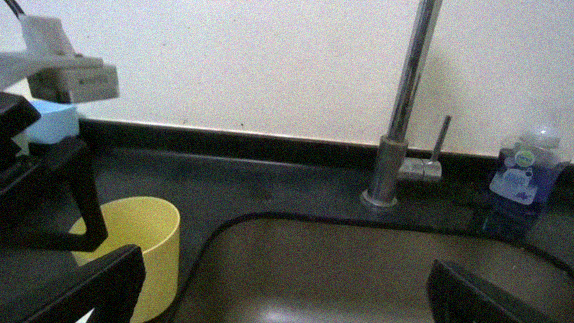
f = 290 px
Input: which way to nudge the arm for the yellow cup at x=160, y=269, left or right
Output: Compared with the jaws, the yellow cup at x=160, y=269 is off to the left.
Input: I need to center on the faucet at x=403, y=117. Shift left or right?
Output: The side of the gripper that the faucet at x=403, y=117 is on is the right.
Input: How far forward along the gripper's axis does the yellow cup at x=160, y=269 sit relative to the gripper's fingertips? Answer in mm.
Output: Ignoring sideways offset, the yellow cup at x=160, y=269 is ahead of the fingertips along the tool axis by 84 mm.
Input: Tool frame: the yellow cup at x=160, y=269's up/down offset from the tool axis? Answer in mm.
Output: Seen from the wrist camera, the yellow cup at x=160, y=269 sits off the gripper axis vertically, at 97 mm down.
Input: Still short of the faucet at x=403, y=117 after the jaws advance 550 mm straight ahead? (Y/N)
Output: N
